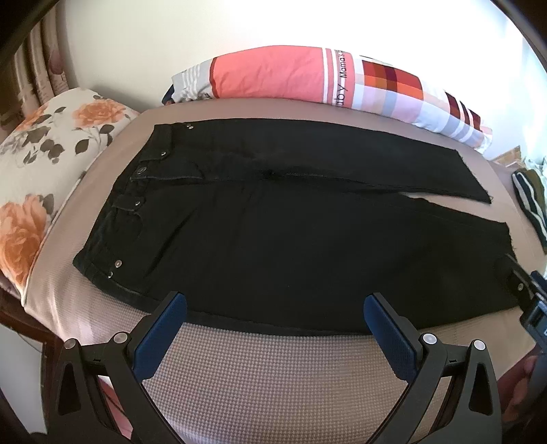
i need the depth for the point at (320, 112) 0.418 m
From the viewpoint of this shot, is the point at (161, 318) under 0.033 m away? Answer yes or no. No
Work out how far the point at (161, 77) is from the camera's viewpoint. 0.490 m
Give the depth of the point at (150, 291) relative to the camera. 0.187 m
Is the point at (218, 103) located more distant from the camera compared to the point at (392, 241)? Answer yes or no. Yes
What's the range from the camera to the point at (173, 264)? 0.206 m
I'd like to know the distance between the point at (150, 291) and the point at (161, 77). 0.697 m
